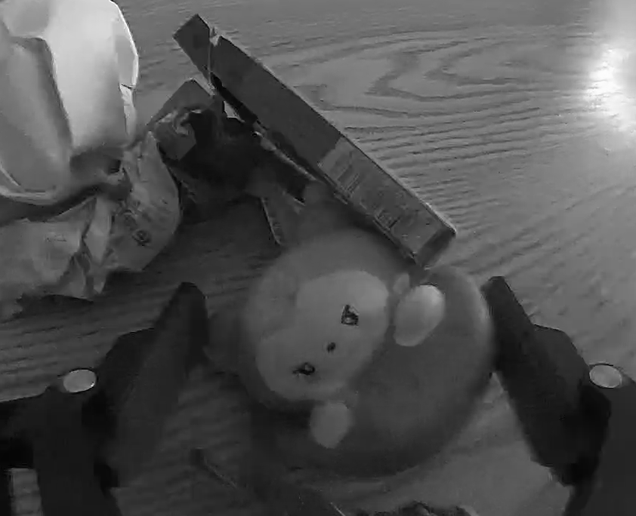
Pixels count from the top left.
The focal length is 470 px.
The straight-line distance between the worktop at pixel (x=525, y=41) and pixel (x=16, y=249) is 30 cm.
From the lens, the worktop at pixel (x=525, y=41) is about 25 cm away.
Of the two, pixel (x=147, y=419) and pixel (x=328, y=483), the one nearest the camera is pixel (x=147, y=419).
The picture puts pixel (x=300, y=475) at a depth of 12 cm.
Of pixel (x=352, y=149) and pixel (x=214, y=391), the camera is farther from pixel (x=214, y=391).
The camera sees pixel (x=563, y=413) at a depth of 7 cm.
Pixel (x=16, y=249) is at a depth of 12 cm.
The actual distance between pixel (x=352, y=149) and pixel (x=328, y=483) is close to 9 cm.
